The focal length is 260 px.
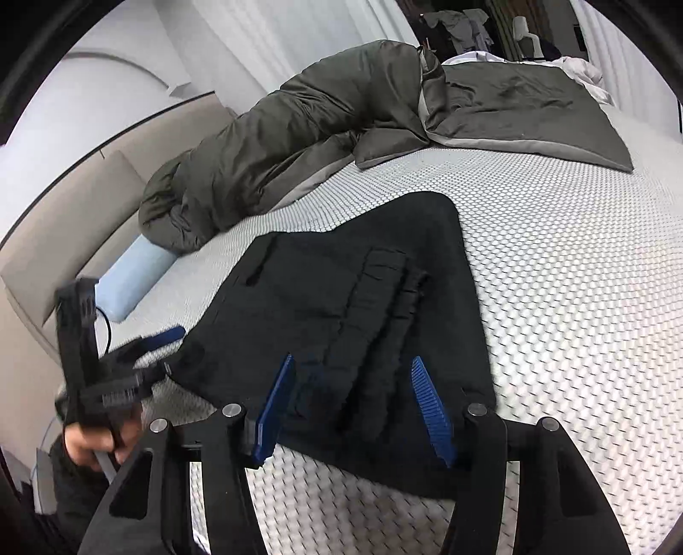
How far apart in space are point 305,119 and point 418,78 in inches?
13.55

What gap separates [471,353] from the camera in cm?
17.0

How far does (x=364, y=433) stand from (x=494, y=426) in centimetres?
11.6

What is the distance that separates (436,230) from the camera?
26.2 centimetres

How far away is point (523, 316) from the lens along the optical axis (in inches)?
7.20

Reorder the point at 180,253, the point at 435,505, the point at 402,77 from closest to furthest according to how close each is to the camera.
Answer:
the point at 435,505
the point at 402,77
the point at 180,253

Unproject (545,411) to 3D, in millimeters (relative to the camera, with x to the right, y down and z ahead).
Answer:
(132, 81, 128)

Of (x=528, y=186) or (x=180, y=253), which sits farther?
(x=180, y=253)

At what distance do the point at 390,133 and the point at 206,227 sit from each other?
59.6 centimetres

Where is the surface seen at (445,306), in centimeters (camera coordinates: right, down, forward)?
(7.6, 1.2, 20.3)

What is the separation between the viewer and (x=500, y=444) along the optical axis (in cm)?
5.4

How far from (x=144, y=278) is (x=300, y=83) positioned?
2.635ft

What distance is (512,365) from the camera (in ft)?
0.532

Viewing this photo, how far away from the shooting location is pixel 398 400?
0.168 meters

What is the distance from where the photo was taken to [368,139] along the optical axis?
1.948ft

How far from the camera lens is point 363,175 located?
21.01 inches

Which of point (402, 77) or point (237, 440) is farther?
point (402, 77)

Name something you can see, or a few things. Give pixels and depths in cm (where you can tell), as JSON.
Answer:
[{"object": "beige headboard", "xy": [60, 231]}, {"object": "rumpled dark green duvet", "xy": [342, 115], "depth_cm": 63.0}, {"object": "light blue pillow", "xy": [132, 278], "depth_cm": 64.7}]
